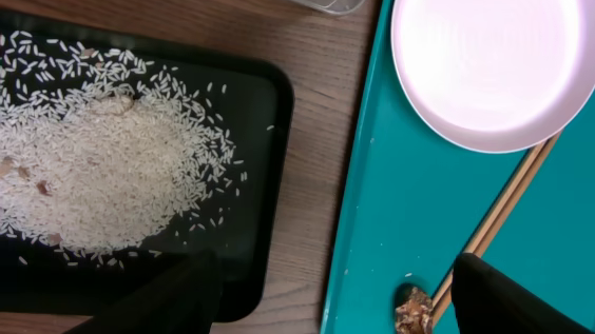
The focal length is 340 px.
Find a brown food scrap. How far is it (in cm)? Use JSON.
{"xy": [414, 312], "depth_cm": 29.4}
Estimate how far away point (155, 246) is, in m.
0.260
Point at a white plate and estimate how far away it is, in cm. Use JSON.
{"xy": [500, 18], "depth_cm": 28.0}
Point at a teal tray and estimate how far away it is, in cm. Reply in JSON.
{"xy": [425, 185], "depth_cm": 29.4}
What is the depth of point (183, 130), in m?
0.251
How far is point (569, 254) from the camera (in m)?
0.332
